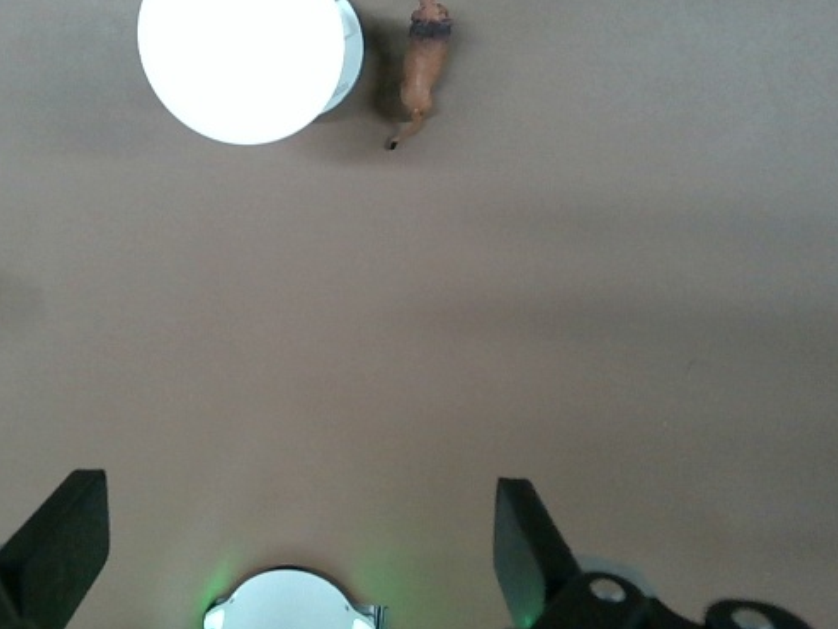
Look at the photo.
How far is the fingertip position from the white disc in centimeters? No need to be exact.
28 cm
